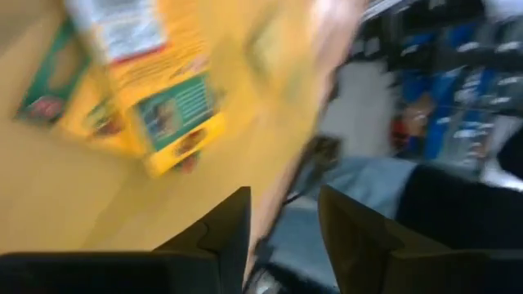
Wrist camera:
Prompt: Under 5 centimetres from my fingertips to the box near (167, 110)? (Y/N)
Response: N.

